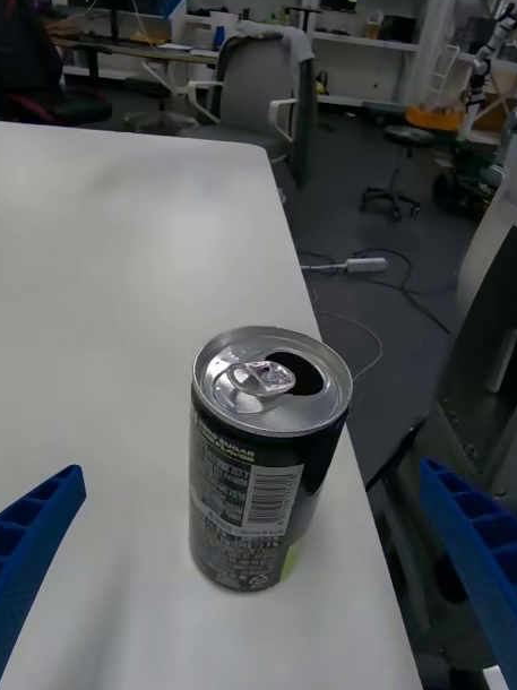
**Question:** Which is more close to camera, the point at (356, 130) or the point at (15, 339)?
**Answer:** That would be the point at (15, 339).

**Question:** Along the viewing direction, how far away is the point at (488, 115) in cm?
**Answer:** 469.0 centimeters or so.

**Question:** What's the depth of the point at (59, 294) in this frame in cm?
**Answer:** It's about 36.2 centimeters away.

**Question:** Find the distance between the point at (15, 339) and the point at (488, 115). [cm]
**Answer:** Estimated: 563.4 centimeters.

